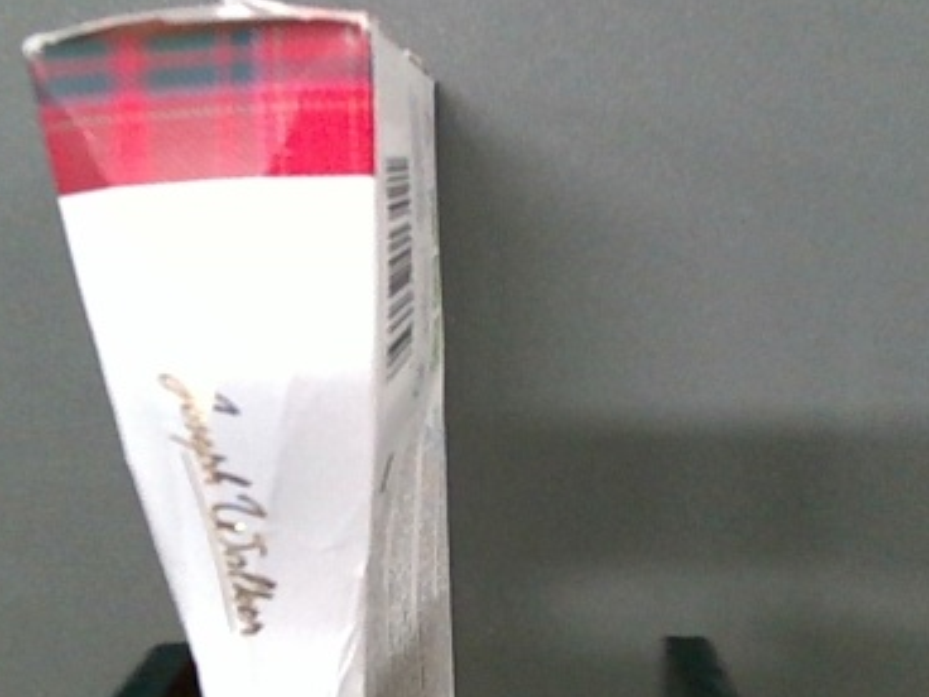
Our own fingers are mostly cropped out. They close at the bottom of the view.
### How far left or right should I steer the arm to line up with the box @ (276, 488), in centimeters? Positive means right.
-1.2

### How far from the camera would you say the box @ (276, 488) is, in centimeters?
10.8

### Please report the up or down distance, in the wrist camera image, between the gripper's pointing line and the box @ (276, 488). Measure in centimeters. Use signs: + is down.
-4.6

